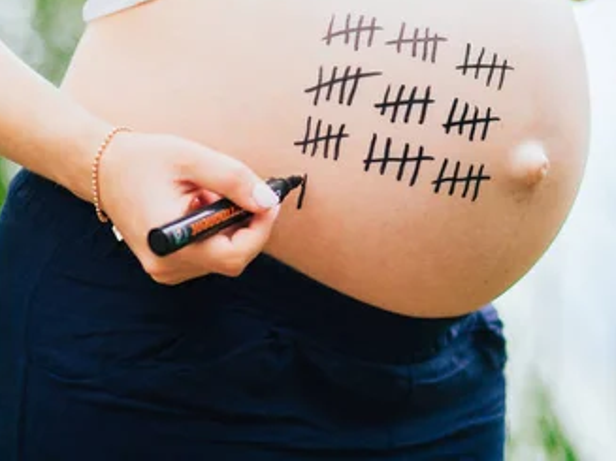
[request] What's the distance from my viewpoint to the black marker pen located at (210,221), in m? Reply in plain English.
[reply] Measured from the camera, the black marker pen located at (210,221) is 1.447 metres away.
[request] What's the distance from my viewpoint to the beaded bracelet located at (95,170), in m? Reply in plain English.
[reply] Measured from the camera, the beaded bracelet located at (95,170) is 1.525 metres away.
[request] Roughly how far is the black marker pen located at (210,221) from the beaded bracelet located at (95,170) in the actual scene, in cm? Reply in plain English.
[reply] The black marker pen located at (210,221) and the beaded bracelet located at (95,170) are 12.3 centimetres apart.
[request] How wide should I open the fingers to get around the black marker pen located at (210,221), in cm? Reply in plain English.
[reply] Width-wise, the black marker pen located at (210,221) comes in at 1.8 centimetres.
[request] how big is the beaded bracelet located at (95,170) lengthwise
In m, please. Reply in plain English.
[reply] The actual length of the beaded bracelet located at (95,170) is close to 0.067 metres.
